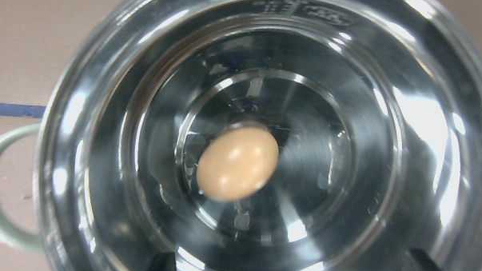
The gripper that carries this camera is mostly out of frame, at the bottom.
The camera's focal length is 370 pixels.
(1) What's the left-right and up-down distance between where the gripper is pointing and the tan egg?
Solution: Move 2.6 cm left and 2.5 cm up.
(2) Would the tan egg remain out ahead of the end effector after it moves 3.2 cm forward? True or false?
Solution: True
